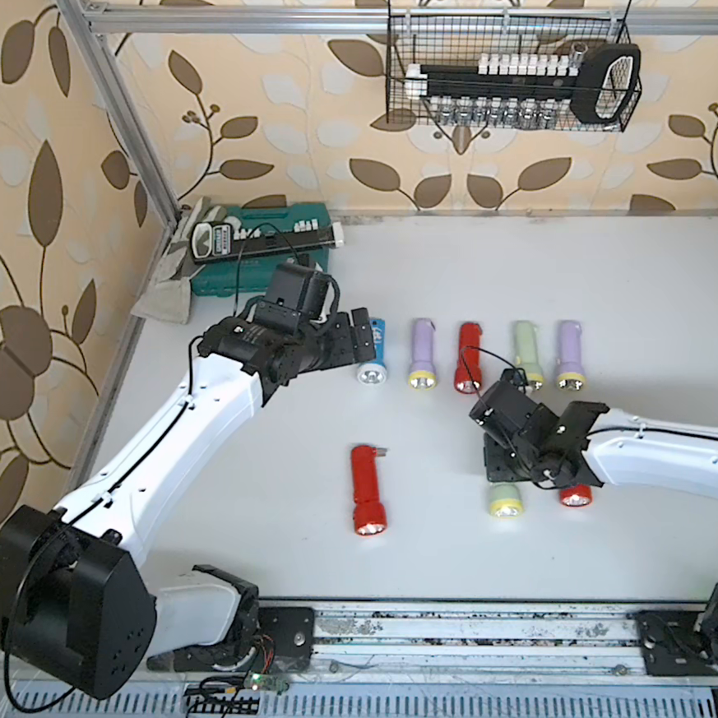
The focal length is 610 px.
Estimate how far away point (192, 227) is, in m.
1.124
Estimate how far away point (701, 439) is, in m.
0.530
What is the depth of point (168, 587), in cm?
55.3
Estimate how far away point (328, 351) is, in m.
0.728
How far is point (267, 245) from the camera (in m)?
1.086
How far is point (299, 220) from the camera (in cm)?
111.7
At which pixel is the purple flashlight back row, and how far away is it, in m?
(423, 376), 0.968 m
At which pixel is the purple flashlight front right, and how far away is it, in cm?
(570, 376), 96.1 cm
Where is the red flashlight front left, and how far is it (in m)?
(370, 516), 0.824 m
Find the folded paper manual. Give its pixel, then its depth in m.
(169, 299), 1.093 m
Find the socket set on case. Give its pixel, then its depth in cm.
(206, 242), 109.6 cm
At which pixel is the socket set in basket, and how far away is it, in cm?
(599, 83), 84.8 cm
